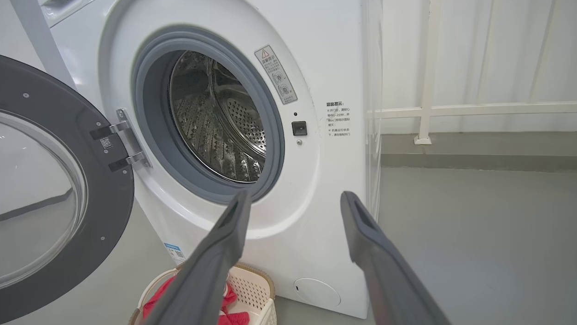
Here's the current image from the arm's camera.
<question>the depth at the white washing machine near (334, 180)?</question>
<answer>332 mm</answer>
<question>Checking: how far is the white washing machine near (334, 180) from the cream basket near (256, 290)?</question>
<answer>356 mm</answer>
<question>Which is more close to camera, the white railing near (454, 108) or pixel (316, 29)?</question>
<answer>pixel (316, 29)</answer>
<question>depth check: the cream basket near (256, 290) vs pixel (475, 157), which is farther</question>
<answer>pixel (475, 157)</answer>
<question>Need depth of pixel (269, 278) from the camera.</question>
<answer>488 mm</answer>
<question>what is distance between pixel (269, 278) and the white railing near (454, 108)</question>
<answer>971 mm</answer>
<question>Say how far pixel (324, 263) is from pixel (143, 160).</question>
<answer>463 mm</answer>
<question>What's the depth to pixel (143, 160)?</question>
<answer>520 mm</answer>
